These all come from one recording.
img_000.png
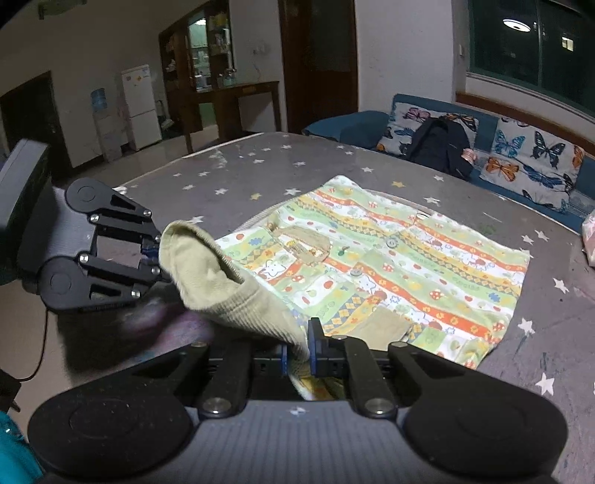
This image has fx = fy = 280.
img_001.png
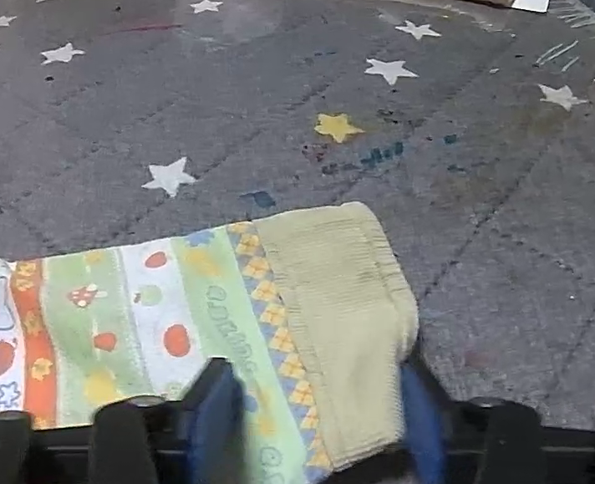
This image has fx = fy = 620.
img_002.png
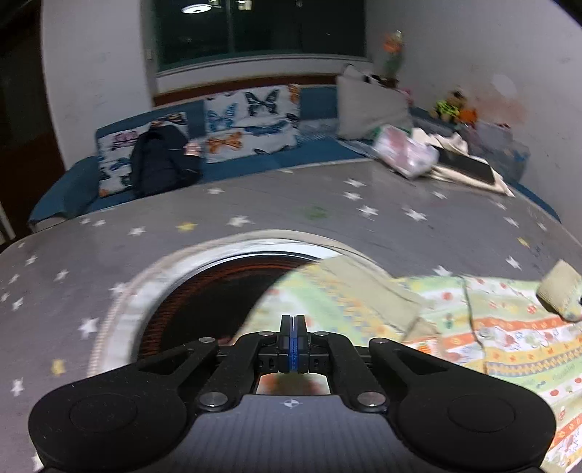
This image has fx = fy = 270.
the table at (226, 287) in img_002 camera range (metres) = 0.27
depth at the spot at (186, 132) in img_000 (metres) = 2.85
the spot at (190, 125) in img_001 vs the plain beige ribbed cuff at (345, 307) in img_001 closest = plain beige ribbed cuff at (345, 307) in img_001
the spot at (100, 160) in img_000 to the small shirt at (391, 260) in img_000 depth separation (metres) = 3.40
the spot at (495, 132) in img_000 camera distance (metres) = 1.23
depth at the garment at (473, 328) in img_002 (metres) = 0.19
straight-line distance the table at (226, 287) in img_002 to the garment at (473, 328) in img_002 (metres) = 0.24
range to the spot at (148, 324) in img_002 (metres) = 0.23
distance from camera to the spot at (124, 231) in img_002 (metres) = 0.35
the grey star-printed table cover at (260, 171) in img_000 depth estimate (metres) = 0.54
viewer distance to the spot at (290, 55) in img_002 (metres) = 1.96
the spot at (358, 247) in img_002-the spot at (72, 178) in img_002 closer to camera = spot at (358, 247) in img_002
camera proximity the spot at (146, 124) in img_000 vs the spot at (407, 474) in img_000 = spot at (407, 474) in img_000
